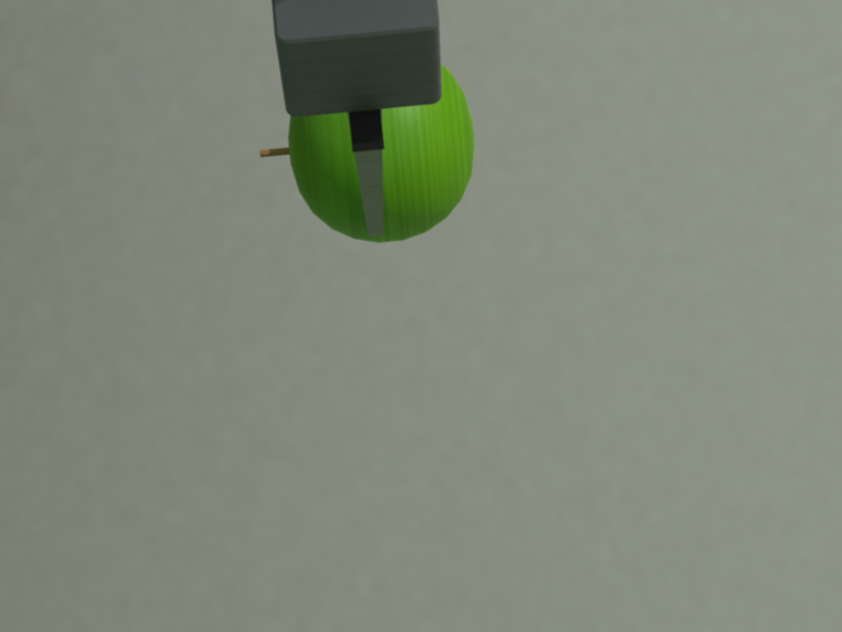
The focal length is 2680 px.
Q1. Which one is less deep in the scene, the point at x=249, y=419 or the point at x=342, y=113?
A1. point at x=342, y=113

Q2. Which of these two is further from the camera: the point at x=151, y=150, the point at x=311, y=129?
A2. point at x=151, y=150

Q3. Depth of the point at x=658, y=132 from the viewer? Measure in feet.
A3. 6.2

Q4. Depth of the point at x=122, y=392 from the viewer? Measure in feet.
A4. 6.0

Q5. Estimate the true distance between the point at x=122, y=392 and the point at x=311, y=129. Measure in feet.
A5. 3.1

